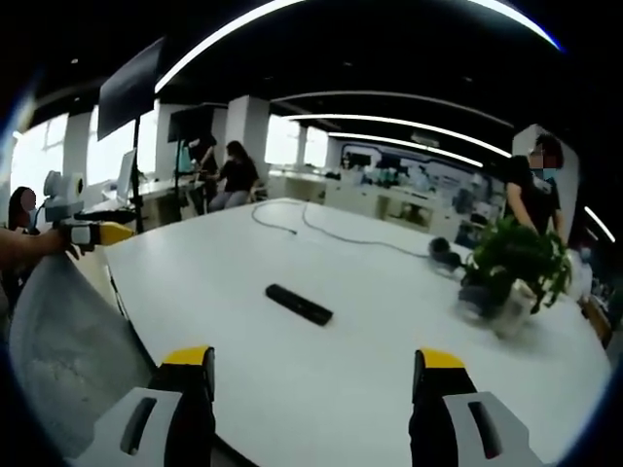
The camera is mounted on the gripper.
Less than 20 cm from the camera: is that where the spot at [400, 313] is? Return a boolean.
false
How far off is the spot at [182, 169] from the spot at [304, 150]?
That's roughly 485.3 cm.
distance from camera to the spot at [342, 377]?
It's 25.9 cm away.
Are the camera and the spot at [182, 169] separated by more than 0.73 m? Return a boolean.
true
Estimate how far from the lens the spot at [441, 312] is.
About 40.9 cm from the camera.
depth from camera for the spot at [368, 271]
56.6 cm from the camera.
